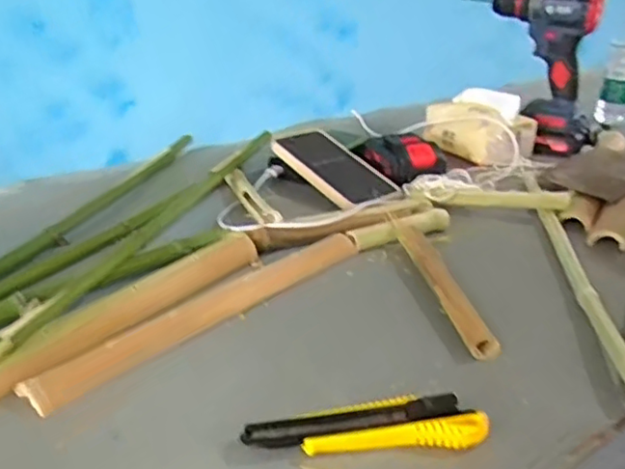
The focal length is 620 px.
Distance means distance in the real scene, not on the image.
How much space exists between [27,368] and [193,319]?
12.4cm

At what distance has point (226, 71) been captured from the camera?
139.4 cm

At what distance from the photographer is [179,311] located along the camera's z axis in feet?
1.640

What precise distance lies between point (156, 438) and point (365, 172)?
1.473 feet

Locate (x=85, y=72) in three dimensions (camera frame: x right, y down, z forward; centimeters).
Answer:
(-45.1, -32.1, 124.0)

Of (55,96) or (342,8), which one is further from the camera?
(342,8)

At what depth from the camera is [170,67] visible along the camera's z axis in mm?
1324

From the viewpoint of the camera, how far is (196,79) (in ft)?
4.450

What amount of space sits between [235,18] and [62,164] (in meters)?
0.487

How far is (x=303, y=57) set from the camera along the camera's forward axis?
60.25 inches

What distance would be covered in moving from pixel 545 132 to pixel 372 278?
43.5 cm

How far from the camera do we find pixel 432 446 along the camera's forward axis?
378mm

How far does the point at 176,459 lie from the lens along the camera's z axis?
0.375 meters

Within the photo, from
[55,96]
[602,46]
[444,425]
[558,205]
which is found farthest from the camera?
[55,96]

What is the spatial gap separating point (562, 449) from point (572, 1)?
62.9 cm

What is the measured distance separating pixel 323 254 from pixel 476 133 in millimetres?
344

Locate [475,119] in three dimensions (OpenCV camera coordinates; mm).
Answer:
(220, -156, 844)

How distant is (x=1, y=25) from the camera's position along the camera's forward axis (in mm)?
1141

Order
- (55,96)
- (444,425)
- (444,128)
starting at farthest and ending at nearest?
(55,96), (444,128), (444,425)

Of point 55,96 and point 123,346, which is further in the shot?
point 55,96

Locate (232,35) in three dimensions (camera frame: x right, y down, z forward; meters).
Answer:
(-0.177, -0.442, 1.385)

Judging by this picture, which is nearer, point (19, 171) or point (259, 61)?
point (19, 171)

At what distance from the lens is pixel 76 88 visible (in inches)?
48.77
